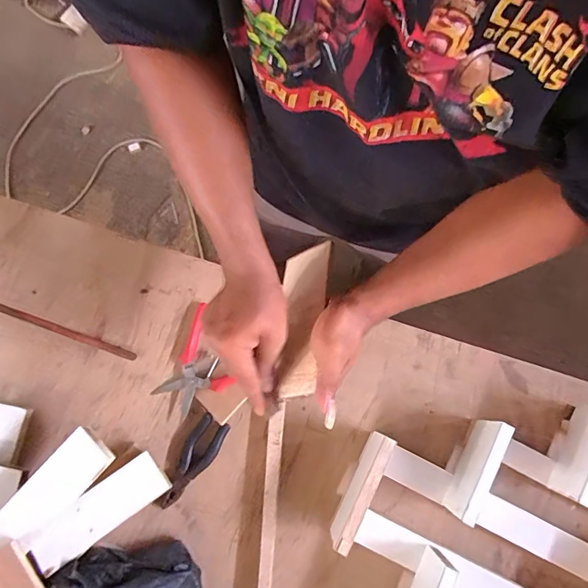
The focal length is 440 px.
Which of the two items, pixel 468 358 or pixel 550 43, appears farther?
pixel 468 358

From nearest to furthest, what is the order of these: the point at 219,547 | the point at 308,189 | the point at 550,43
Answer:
the point at 550,43, the point at 308,189, the point at 219,547

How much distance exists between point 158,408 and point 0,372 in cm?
24.5

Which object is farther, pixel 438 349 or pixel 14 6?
pixel 14 6

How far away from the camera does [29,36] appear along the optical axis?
5.227 feet

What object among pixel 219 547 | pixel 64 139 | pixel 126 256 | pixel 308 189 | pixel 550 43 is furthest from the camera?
pixel 64 139

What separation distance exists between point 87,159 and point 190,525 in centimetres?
126.8

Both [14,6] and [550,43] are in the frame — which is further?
[14,6]

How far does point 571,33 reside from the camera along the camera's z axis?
218mm

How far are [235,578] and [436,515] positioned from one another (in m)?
0.306

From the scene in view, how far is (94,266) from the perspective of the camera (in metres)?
0.710

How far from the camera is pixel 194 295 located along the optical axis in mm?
690

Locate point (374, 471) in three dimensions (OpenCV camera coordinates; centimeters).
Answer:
(10.4, 23.0, 54.7)

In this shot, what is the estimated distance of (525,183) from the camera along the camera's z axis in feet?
1.262

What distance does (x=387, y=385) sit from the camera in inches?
26.06

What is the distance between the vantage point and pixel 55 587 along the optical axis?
0.549 meters

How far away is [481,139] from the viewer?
0.328 meters

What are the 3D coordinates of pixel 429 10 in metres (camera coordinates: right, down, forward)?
(0.075, -0.155, 0.247)

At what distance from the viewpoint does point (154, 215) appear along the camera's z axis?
144.9cm

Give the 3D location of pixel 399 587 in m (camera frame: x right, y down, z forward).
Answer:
(0.151, 0.421, 0.595)

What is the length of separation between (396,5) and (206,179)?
0.732 feet

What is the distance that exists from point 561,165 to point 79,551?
70.0 centimetres

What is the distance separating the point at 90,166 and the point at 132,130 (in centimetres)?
18.2
